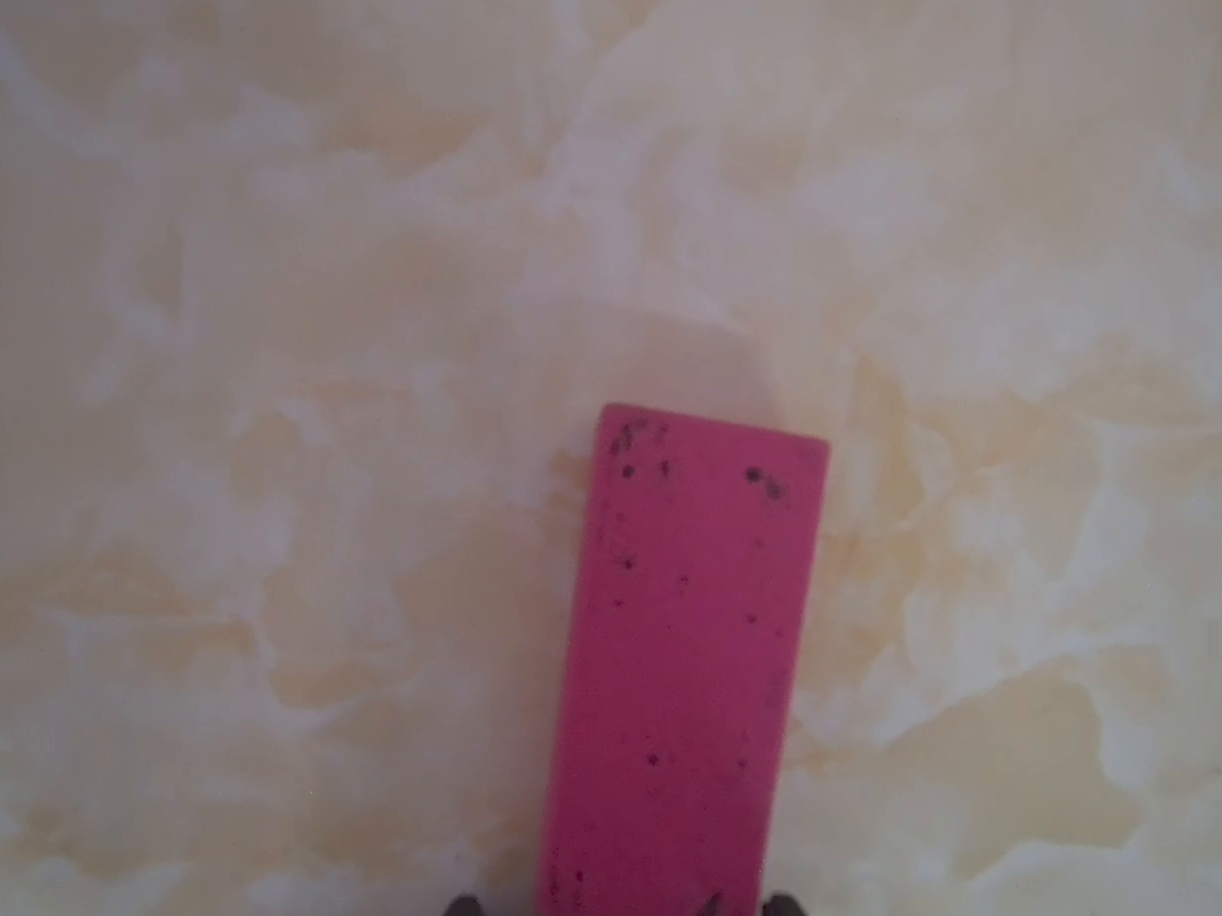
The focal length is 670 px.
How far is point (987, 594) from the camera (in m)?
0.098
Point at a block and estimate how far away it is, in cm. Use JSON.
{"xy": [694, 837], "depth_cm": 7.7}
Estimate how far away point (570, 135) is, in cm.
8.9
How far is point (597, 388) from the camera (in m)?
0.092
